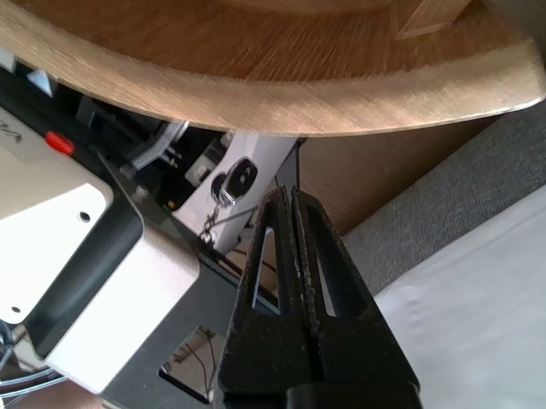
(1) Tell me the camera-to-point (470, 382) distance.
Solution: roughly 34.7cm
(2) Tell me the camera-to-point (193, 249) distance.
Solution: roughly 27.3cm
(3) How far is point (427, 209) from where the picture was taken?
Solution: roughly 55.4cm
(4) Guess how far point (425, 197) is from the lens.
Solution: roughly 57.7cm
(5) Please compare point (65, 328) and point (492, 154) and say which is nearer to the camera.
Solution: point (65, 328)
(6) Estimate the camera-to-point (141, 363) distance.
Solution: roughly 28.3cm
